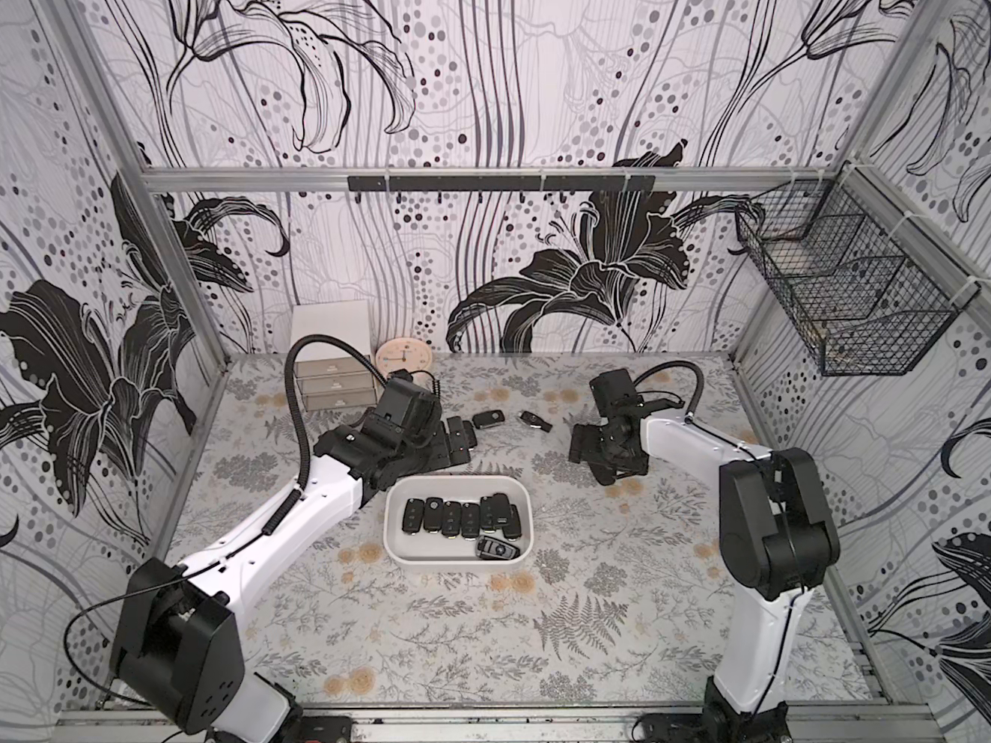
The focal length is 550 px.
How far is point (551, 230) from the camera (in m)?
1.040
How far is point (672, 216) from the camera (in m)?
1.024
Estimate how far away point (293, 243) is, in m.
1.055
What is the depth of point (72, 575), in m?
0.807
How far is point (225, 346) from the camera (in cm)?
124.0
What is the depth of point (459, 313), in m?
1.200
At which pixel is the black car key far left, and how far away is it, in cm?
(512, 530), 95.3 cm
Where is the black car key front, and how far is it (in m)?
(450, 512), 0.968 m
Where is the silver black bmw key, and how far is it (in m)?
(488, 547), 0.927 m
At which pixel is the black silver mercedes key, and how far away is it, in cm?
(531, 418), 110.7 cm
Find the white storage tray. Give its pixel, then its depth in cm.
(426, 547), 94.3 cm
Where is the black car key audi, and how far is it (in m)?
(495, 508), 0.967 m
